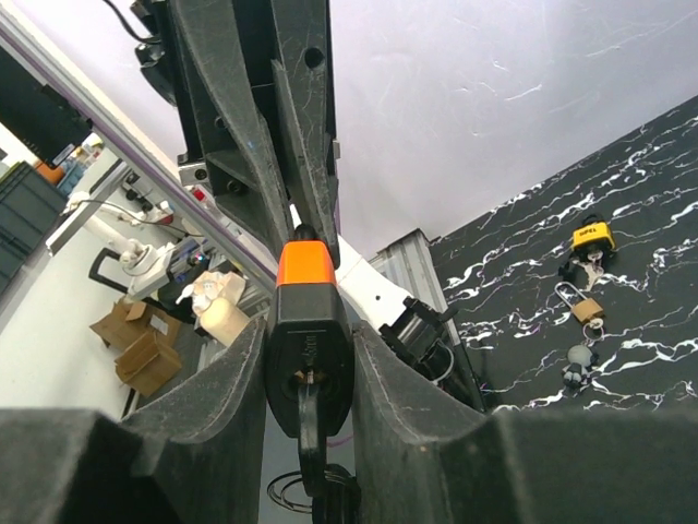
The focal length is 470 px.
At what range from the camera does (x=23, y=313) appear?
7.327 feet

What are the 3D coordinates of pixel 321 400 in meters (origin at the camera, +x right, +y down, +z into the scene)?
(-0.007, 0.035, 0.118)

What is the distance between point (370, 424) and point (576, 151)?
2.822ft

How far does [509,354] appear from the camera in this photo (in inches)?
25.74

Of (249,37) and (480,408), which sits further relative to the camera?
(480,408)

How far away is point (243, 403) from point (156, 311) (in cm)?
285.1

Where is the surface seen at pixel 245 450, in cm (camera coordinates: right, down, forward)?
(-1.9, 3.4, 8.5)

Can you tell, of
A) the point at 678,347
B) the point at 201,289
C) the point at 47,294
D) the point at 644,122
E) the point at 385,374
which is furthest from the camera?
the point at 47,294

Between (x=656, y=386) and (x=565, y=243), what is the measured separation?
0.253m

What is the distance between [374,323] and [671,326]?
338mm

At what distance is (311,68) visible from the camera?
0.187 metres

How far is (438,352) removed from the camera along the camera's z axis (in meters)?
0.651

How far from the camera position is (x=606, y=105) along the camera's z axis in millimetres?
804

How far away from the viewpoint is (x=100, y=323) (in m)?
2.567

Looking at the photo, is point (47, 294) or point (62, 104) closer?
point (62, 104)

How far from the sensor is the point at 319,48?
0.181 m

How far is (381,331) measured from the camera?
1.868 ft
